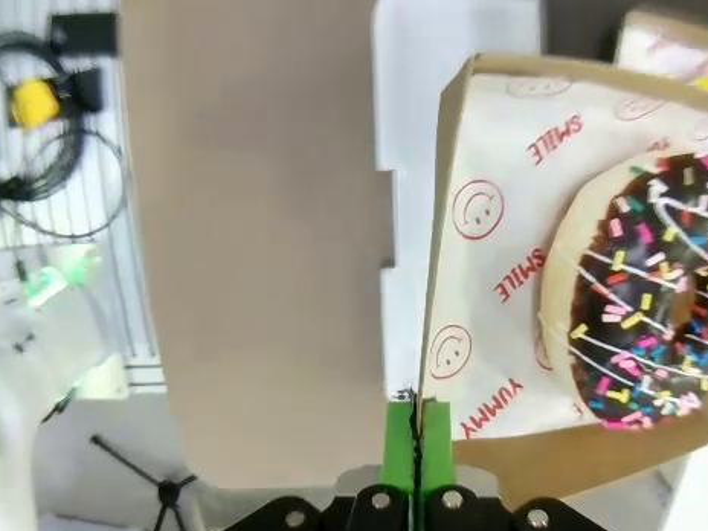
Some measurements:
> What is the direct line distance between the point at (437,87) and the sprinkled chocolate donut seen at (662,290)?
41.0 cm
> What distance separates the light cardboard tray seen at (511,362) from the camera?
17.4 cm
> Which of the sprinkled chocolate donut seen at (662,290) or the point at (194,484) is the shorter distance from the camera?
the sprinkled chocolate donut seen at (662,290)
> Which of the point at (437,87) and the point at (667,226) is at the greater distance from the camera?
the point at (437,87)
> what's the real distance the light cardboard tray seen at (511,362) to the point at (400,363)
41.9 cm
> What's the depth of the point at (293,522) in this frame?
10.3 cm
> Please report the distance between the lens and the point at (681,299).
14.2 cm
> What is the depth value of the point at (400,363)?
58.7 cm
